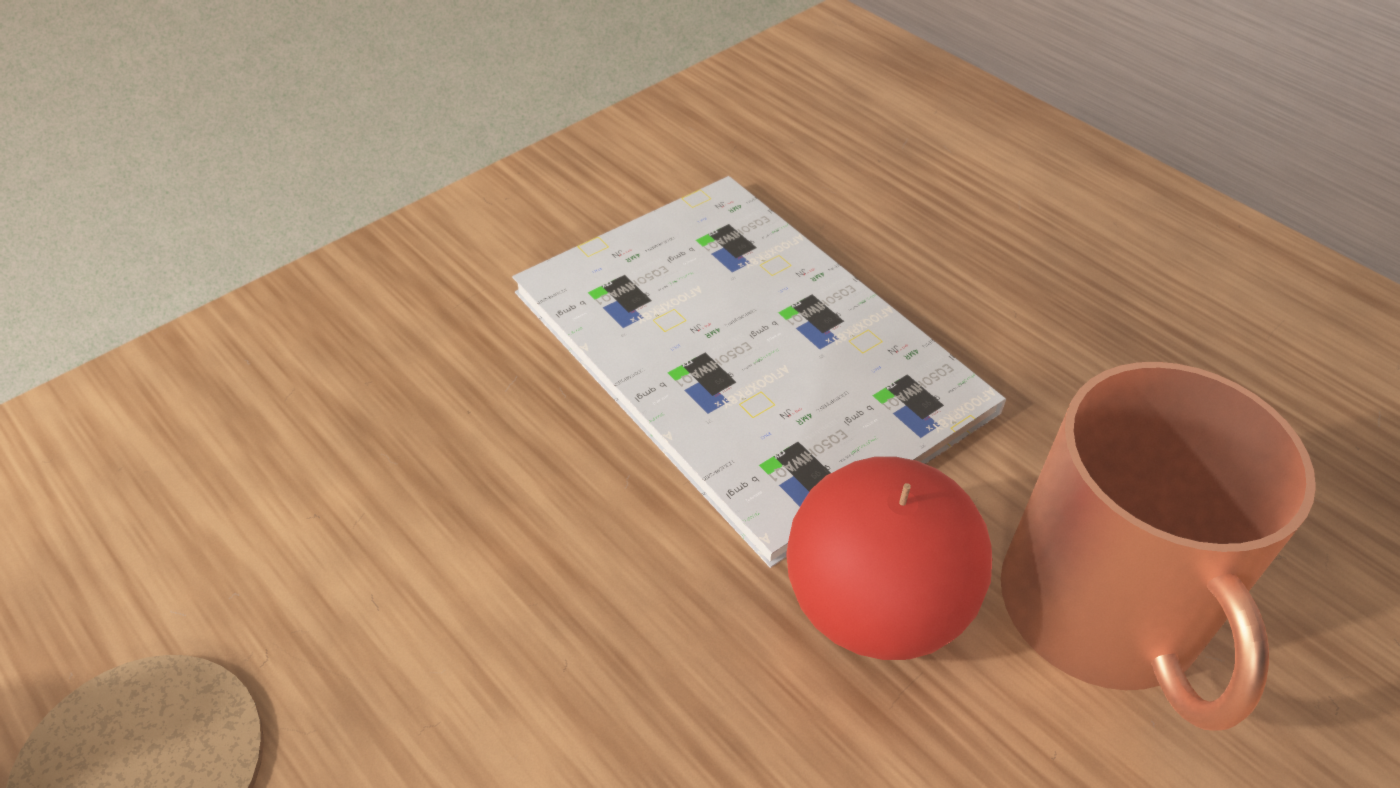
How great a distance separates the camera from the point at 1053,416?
51.1 cm

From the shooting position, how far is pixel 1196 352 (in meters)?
0.540

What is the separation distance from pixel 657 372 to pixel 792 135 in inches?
8.88

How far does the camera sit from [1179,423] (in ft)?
1.359

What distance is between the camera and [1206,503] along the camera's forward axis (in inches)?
16.80

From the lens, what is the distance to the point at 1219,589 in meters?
0.352

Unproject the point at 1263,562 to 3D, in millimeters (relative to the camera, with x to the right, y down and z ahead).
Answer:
(189, 57, 356)

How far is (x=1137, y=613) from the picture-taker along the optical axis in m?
0.377

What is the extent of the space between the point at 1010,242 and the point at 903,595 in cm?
28.8

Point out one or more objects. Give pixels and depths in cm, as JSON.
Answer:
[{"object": "book", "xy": [751, 355], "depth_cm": 51.8}]

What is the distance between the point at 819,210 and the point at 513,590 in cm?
29.1

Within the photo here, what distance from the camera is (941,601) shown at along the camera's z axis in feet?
1.243

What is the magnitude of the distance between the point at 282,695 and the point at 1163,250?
499 mm

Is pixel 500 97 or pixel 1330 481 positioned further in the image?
pixel 500 97

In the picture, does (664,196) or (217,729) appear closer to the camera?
(217,729)

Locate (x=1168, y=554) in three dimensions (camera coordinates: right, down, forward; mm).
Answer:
(154, 53, 350)

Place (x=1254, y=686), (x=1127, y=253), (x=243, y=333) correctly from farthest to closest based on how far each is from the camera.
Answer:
1. (x=1127, y=253)
2. (x=243, y=333)
3. (x=1254, y=686)

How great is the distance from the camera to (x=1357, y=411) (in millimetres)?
516
